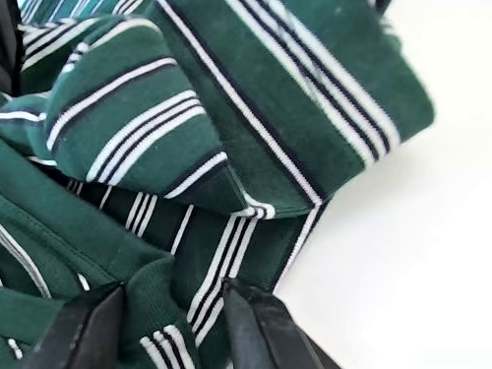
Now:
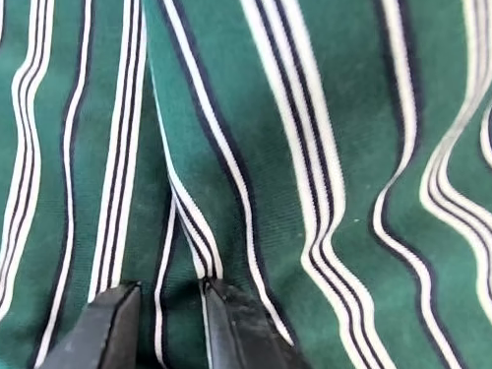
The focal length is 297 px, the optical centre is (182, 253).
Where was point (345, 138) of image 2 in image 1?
moved
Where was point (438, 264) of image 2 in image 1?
out of view
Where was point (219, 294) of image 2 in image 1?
on the gripper
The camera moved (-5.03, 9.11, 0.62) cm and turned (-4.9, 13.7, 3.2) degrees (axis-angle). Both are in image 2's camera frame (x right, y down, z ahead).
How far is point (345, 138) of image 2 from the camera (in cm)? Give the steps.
Match in image 1: it moved, so can't triangulate
Estimated depth ~ 8.2 cm
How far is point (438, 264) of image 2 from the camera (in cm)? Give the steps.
Match in image 1: out of view, so can't triangulate
Estimated depth ~ 9.2 cm
